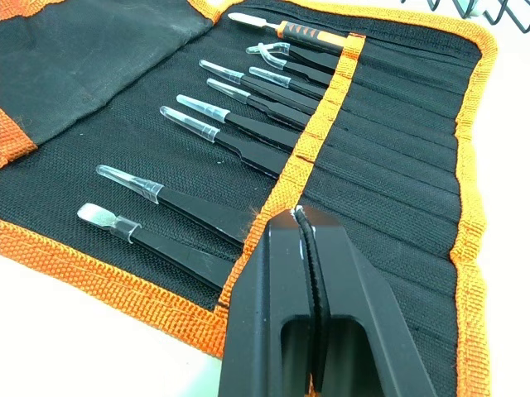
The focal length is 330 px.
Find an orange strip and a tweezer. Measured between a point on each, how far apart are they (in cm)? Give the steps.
Orange strip: pixel (284, 198), depth: about 11.4 cm
Tweezer: pixel (210, 269), depth: about 9.7 cm
Gap across the image: about 3.1 cm
Depth gap = 11.4 - 9.7 = 1.7 cm
Straight-line distance = sqrt(gap across the image^2 + depth gap^2) = sqrt(3.1^2 + 1.7^2) = 3.5 cm
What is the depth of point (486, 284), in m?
0.10
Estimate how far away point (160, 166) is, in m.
0.12
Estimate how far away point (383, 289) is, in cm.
6.4
